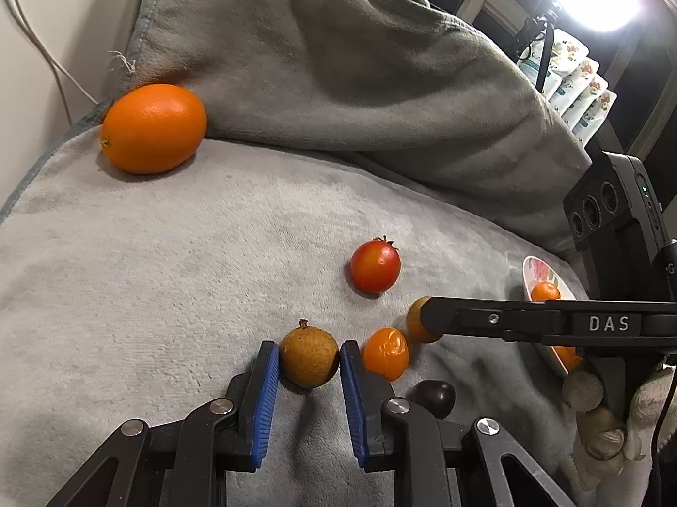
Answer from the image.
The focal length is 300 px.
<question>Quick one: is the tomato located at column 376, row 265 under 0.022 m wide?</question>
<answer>No</answer>
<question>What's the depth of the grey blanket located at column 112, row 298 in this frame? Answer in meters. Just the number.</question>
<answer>0.116</answer>
